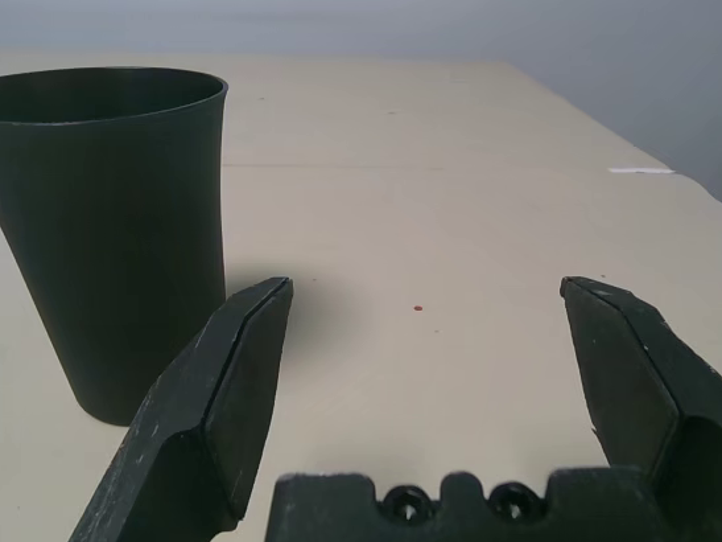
Which is further off, point [615, 411] or point [37, 336]? point [37, 336]
Calculate the distance from point [615, 411] to point [572, 33]. A rough figure will do. 121 centimetres
Estimate depth: point [572, 33]. A rough figure will do. 110 centimetres
From the camera, how far is point [69, 164]? A rough figure will do. 14 centimetres
farther from camera: point [103, 267] than point [8, 299]? no
Give the depth of point [314, 341] relative to the camera. A rough figure will do. 24 centimetres
Find the distance between point [37, 336] and point [8, 299]. A rough figure will do. 4 centimetres
